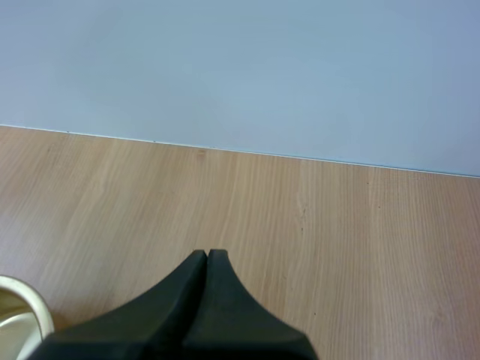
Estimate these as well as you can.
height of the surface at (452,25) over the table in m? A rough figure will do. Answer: 0.18
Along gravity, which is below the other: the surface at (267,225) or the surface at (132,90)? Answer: surface at (267,225)
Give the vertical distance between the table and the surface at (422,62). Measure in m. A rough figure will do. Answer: 0.15
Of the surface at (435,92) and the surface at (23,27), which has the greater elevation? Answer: surface at (23,27)
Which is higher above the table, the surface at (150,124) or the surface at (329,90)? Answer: surface at (329,90)
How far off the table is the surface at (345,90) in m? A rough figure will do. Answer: 0.12
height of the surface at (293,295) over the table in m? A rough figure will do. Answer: 0.00
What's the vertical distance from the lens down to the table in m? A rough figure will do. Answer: 0.31
